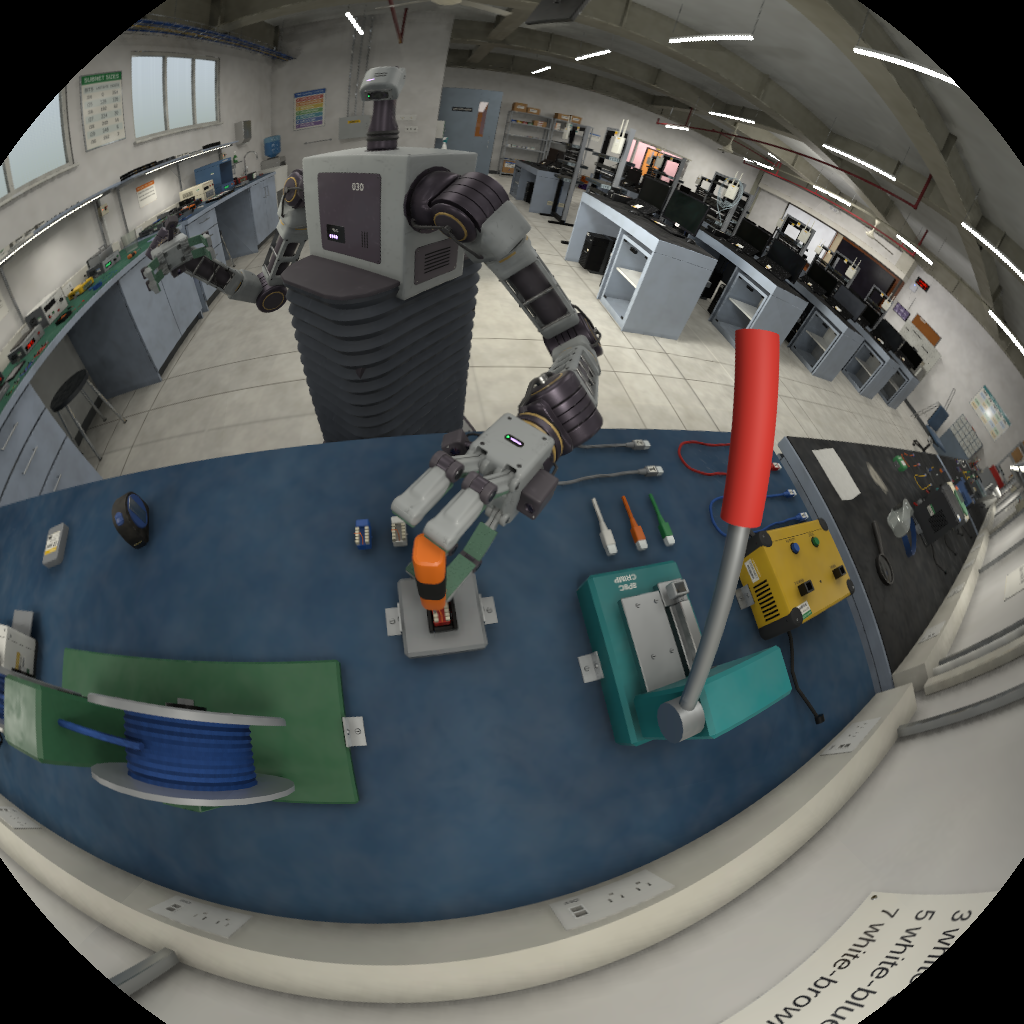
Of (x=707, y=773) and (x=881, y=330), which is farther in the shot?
(x=881, y=330)

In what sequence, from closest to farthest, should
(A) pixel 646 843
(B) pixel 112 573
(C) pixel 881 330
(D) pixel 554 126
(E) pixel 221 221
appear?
(A) pixel 646 843, (B) pixel 112 573, (E) pixel 221 221, (C) pixel 881 330, (D) pixel 554 126

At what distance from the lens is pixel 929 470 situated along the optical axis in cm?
102.8

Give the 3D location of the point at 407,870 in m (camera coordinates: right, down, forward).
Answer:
(-0.108, 0.371, 0.247)

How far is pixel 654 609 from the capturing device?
0.386 metres

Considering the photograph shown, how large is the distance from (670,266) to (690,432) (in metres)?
2.210

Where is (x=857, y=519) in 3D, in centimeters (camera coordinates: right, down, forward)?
(87.5, 1.9, 65.5)

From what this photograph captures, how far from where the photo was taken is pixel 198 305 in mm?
1855

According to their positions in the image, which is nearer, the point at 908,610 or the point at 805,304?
the point at 908,610

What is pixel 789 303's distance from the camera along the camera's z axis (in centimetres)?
235.2

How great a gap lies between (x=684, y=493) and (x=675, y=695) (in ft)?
1.257

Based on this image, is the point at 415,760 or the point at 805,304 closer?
the point at 415,760

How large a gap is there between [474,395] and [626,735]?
1759 mm

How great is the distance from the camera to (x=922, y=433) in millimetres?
4209

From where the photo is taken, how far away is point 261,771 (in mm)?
262

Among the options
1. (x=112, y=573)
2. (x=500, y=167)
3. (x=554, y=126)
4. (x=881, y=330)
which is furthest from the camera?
(x=500, y=167)

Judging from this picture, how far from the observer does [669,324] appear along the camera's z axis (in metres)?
2.501

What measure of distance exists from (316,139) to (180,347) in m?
4.847

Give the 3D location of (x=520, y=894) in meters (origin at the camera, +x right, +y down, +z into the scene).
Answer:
(0.009, 0.409, 0.247)

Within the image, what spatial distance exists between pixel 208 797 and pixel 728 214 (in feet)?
17.622

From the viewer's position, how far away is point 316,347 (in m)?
0.693

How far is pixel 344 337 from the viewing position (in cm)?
62.3

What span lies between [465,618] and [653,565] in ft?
0.766
